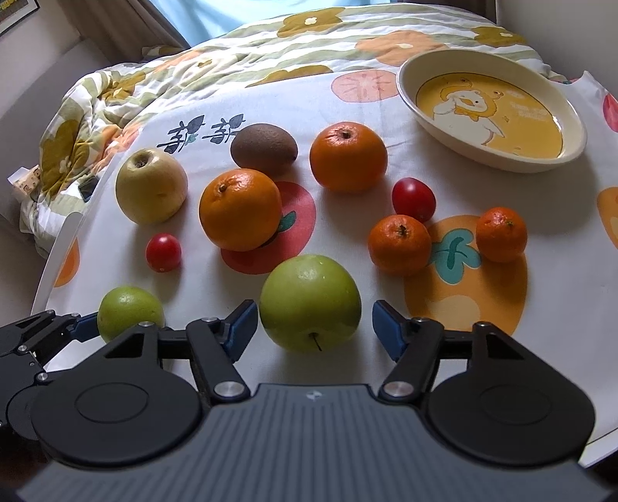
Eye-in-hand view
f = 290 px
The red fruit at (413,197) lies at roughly 7 inches from the camera.
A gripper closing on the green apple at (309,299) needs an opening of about 2 inches.
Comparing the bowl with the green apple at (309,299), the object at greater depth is the bowl.
